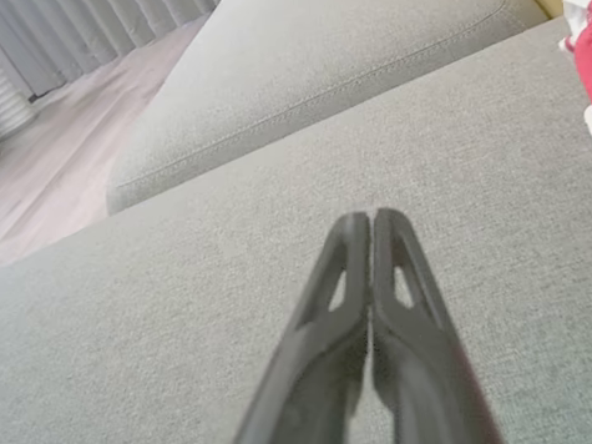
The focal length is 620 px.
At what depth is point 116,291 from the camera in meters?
0.392

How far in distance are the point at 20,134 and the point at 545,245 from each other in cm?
356.4

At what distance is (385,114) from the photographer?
0.414 meters

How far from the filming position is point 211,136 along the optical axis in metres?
0.697

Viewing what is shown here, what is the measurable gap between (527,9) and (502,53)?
261mm

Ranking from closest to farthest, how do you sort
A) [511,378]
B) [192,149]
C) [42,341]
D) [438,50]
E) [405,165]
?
[511,378]
[405,165]
[42,341]
[438,50]
[192,149]

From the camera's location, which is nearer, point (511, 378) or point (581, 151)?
point (511, 378)

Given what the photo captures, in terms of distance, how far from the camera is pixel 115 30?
13.062 feet

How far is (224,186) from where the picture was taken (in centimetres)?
45.0

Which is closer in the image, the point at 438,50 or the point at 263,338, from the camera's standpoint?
the point at 263,338

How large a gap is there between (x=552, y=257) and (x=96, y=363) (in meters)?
0.235

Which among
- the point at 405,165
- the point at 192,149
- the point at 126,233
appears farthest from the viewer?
the point at 192,149

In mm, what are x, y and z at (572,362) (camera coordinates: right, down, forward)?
(88, 45, 191)

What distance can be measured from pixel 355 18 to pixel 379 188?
0.442 meters

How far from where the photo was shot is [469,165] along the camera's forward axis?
0.979 feet

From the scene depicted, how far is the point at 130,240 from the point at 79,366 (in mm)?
128

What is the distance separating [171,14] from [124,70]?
622 mm

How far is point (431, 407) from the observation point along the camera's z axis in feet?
0.217

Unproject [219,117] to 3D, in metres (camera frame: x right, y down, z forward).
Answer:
(-0.085, -0.119, 0.706)

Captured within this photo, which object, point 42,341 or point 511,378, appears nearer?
point 511,378

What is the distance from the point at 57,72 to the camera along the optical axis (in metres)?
4.166

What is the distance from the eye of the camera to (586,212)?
233mm

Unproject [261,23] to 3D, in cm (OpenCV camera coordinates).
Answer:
(-4.9, -28.5, 87.5)
